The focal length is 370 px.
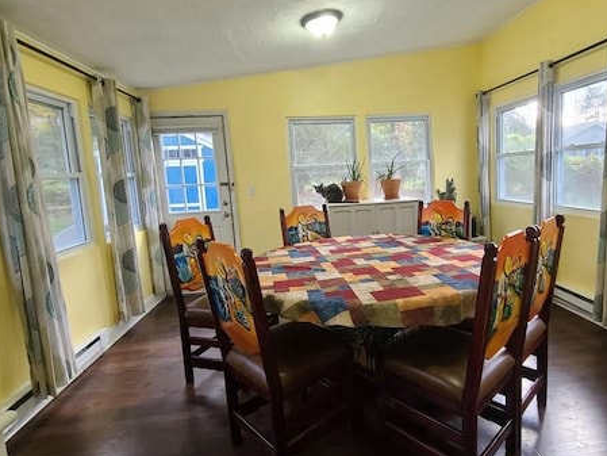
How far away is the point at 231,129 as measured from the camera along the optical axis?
4.05m

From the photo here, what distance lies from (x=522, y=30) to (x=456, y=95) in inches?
37.2

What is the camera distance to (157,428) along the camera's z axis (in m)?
1.98

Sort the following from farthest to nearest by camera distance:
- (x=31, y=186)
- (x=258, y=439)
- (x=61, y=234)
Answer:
(x=61, y=234) → (x=31, y=186) → (x=258, y=439)

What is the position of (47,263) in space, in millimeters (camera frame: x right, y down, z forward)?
(-1421, 191, 2251)

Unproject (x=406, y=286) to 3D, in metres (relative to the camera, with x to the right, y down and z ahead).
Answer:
(0.45, 0.25, 1.53)

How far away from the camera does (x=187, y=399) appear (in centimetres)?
220

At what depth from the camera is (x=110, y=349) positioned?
2.95 metres

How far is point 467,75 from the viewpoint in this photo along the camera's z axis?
405cm

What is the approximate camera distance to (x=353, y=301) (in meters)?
1.41

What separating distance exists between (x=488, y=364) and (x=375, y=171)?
122 inches

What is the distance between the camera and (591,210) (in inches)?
107

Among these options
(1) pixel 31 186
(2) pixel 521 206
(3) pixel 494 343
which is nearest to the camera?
(3) pixel 494 343

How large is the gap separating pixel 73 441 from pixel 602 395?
8.80 ft

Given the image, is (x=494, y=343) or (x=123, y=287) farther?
(x=123, y=287)

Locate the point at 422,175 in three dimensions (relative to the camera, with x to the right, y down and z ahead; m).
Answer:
(1.45, -0.64, 4.27)

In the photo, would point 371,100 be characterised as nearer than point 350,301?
No

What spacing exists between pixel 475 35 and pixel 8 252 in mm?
4396

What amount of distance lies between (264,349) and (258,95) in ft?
10.7

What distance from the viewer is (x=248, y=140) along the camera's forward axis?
13.4ft

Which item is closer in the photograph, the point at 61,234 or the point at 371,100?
the point at 61,234

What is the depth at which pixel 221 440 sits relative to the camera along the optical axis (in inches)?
72.3

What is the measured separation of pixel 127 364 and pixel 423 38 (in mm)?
3833
